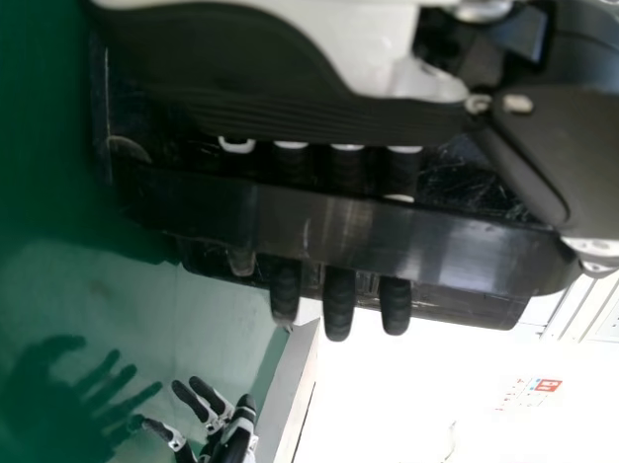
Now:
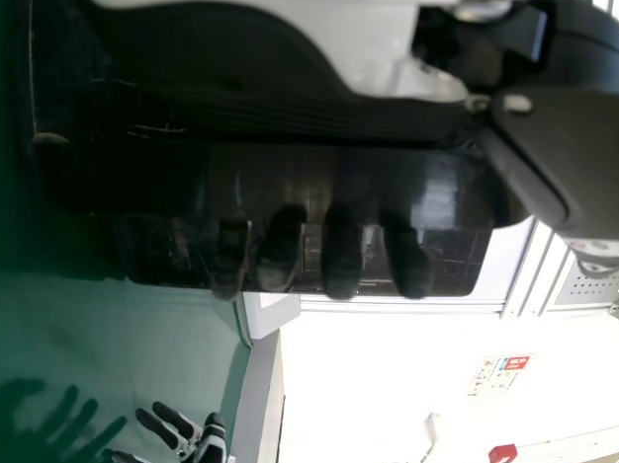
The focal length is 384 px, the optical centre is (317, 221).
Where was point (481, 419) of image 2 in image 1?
[503, 434]
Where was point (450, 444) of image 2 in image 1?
[468, 454]
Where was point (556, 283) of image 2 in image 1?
[600, 314]
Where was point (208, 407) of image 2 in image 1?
[241, 386]
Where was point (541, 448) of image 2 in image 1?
out of view
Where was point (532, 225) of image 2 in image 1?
hidden
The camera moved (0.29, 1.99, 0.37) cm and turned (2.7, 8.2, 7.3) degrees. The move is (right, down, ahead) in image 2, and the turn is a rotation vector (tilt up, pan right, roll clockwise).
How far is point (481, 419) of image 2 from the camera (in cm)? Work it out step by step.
Match in image 1: (503, 434)
Lens distortion: too large to triangulate
Estimated depth ≈ 94.1 cm
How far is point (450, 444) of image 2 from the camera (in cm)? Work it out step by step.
Match in image 1: (468, 454)
Lens distortion: too large to triangulate
Estimated depth ≈ 97.5 cm
